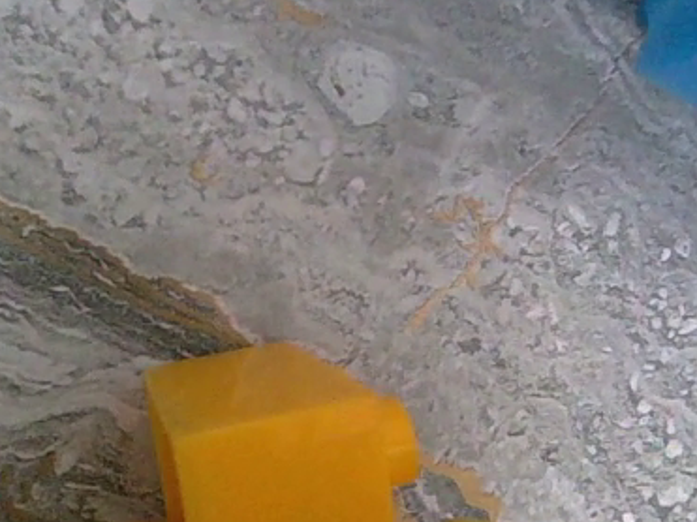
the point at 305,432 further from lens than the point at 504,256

No.

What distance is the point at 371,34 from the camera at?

9.8 centimeters.

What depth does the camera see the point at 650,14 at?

10.4 centimeters.

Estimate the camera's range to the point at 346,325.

9.9 centimeters.

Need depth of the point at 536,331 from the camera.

11.0 centimeters.

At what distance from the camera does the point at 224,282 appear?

9.3 centimeters.

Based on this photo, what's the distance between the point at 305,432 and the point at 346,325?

3.1 centimeters.

